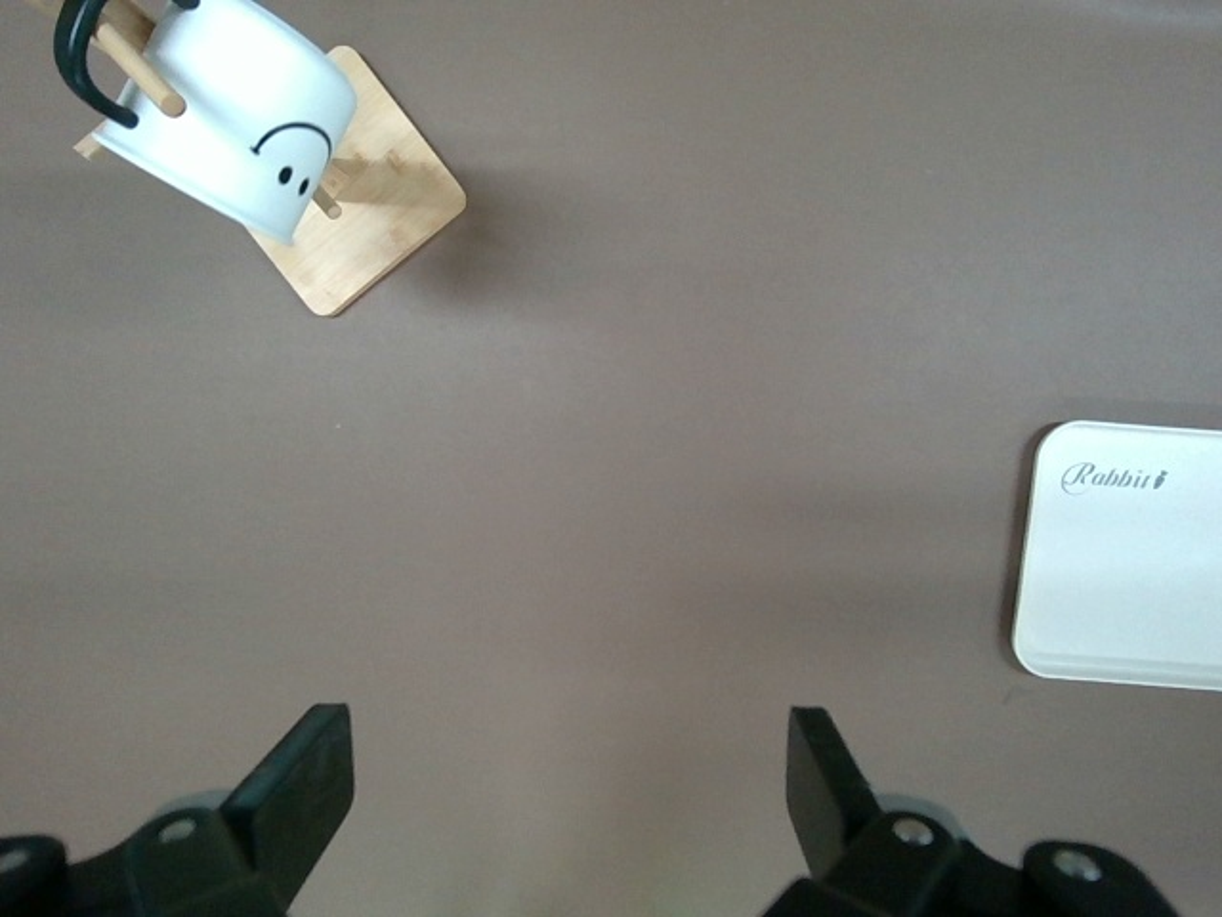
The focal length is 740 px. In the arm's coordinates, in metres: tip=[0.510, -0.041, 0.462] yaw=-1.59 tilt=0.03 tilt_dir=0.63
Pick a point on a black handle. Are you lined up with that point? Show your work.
Black handle: at (73, 56)
Where the gripper would land: (616, 504)
Gap right in the picture: about -0.208 m
Gap up in the picture: about 0.223 m
Picture right, in the arm's axes = (cos(yaw), sin(yaw)) = (cos(-1.59), sin(-1.59)) = (-0.019, -1.000)
Picture up, in the arm's axes = (-sin(yaw), cos(yaw)) = (1.000, -0.019)
Move = gap right * picture right + gap up * picture up = -0.208 * (-0.019, -1.000) + 0.223 * (1.000, -0.019) = (0.227, 0.204) m
Target = tip + move = (0.510, -0.041) + (0.227, 0.204) = (0.737, 0.163) m
Distance to move = sqrt(0.227^2 + 0.204^2) = 0.305 m
Lined up (within 0.02 m)? 0.305 >= 0.02, so no
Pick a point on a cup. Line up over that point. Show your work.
Cup: at (256, 134)
Where the gripper would land: (616, 504)
Gap right in the picture: about -0.154 m
Gap up in the picture: about 0.205 m
Picture right, in the arm's axes = (cos(yaw), sin(yaw)) = (cos(-1.59), sin(-1.59)) = (-0.019, -1.000)
Picture up, in the arm's axes = (-sin(yaw), cos(yaw)) = (1.000, -0.019)
Move = gap right * picture right + gap up * picture up = -0.154 * (-0.019, -1.000) + 0.205 * (1.000, -0.019) = (0.208, 0.150) m
Target = tip + move = (0.510, -0.041) + (0.208, 0.150) = (0.718, 0.109) m
Distance to move = sqrt(0.208^2 + 0.150^2) = 0.256 m
Lined up before the move (within 0.02 m)? 0.256 >= 0.02, so no
